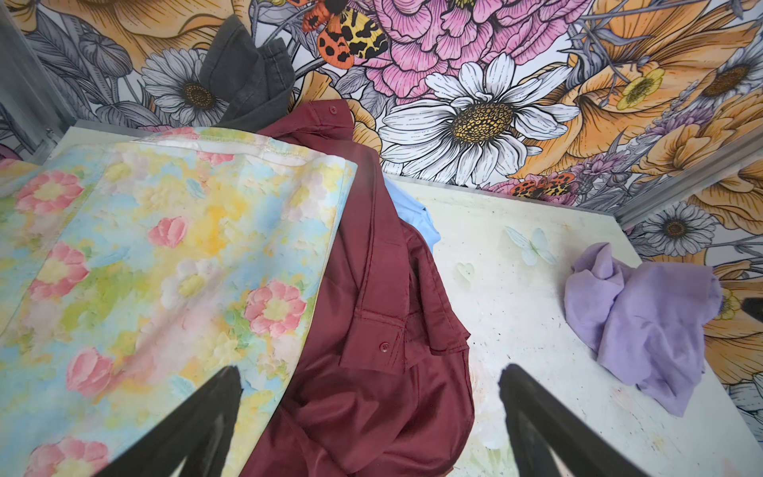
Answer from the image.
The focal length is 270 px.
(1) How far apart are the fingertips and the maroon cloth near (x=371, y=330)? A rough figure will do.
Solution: 8 inches
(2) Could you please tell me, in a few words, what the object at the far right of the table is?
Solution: A crumpled lavender cloth
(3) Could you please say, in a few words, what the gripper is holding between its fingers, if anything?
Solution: Nothing, it appears empty
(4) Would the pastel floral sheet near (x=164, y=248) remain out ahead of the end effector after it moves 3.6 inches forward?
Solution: yes
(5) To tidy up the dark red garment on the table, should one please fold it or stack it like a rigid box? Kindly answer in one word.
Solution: Fold
